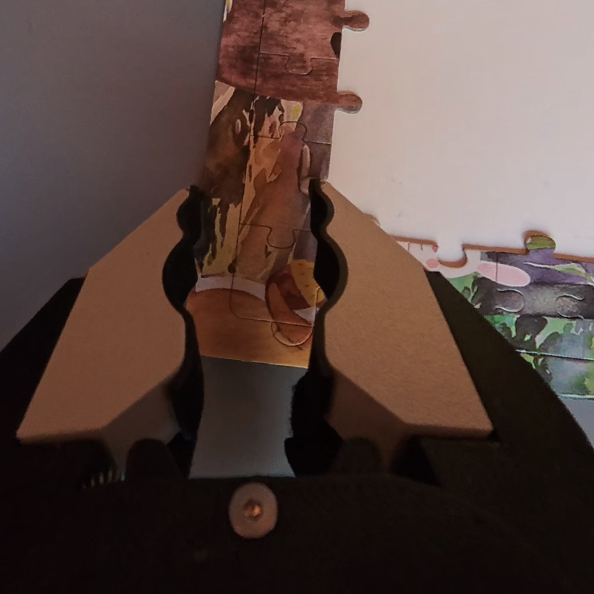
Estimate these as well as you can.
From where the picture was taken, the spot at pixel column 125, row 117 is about 14 centimeters away.
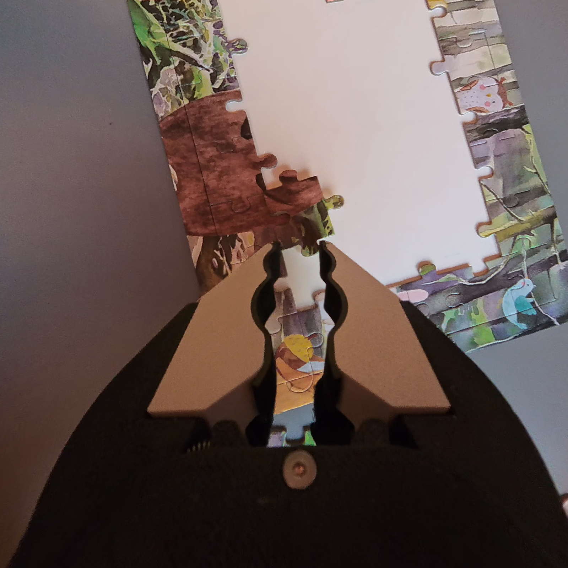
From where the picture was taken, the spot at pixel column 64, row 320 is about 16 centimeters away.
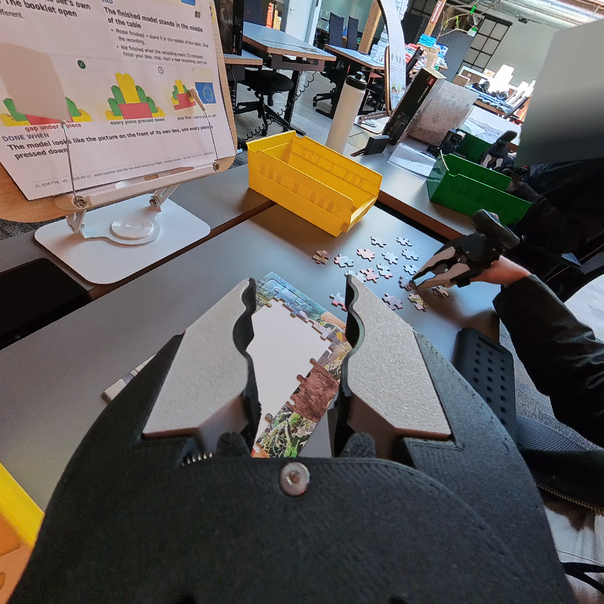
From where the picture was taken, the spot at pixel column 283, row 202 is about 62 centimeters away.
